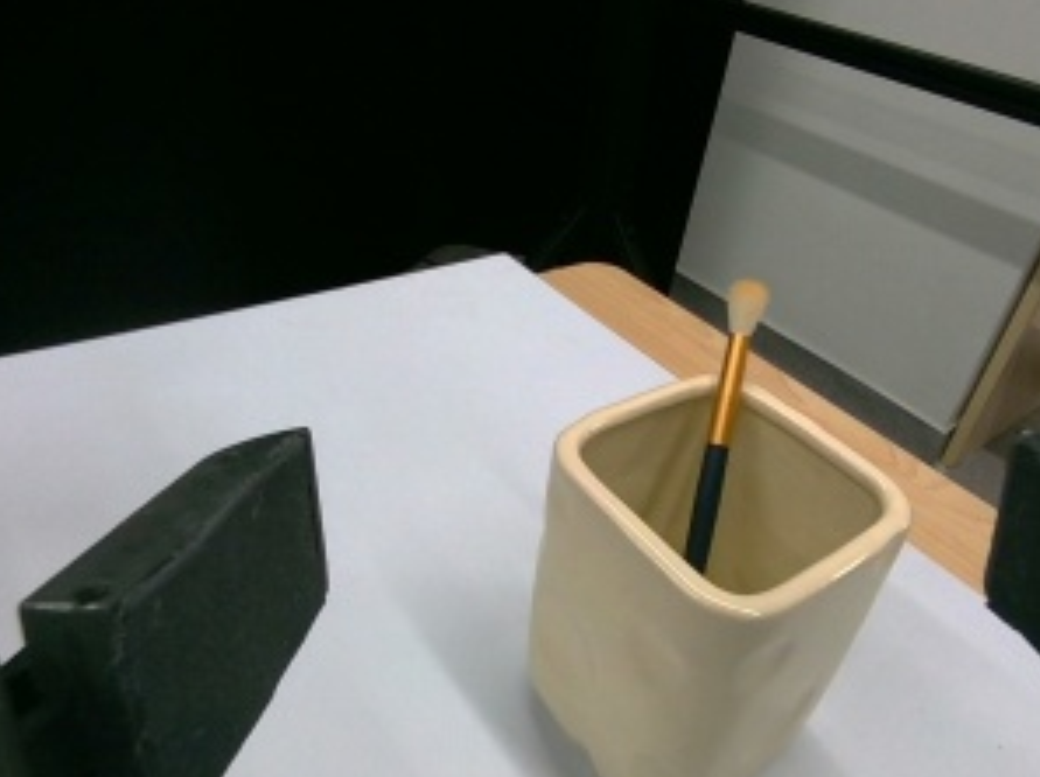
Q1. If the robot was trying to centre the cream square cup, did its aim overshoot to the left?
A1. Yes.

Q2. Of the two sideways gaps around the cream square cup, is the gap to the left border the smaller one?
A2. No.

